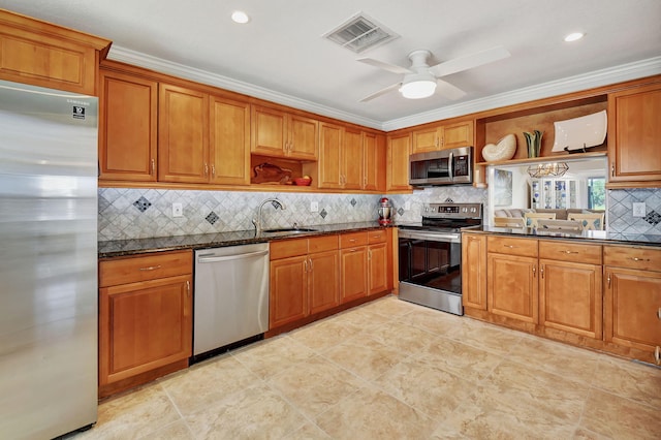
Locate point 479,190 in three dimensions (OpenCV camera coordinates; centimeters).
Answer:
(184, -36, 391)

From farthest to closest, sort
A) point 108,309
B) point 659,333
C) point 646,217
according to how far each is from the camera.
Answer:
point 646,217
point 659,333
point 108,309

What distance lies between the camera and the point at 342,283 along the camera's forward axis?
3.60 m

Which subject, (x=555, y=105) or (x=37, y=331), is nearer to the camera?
(x=37, y=331)

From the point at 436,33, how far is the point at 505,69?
102 centimetres

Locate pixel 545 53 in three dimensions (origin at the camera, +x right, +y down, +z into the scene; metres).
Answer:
(1.71, -1.32, 2.51)

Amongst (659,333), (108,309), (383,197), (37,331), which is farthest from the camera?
(383,197)

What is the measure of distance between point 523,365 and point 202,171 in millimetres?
3077

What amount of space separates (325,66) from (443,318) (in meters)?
2.82

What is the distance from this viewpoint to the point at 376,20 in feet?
6.72

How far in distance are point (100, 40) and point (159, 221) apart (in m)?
1.45

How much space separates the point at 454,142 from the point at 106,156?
11.5ft

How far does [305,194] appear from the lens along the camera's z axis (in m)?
4.02

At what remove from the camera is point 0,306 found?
1.56m

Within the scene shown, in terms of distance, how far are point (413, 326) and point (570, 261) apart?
1.52 meters

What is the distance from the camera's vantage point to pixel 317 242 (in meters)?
3.32

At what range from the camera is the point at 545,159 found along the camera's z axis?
10.6 feet

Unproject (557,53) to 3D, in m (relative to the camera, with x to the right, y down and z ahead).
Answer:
(1.80, -1.32, 2.51)

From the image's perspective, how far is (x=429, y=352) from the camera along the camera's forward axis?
268 centimetres

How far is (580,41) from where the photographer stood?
92.0 inches

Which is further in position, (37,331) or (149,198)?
(149,198)

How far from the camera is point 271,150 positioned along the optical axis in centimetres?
328

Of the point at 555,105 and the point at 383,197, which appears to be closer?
the point at 555,105
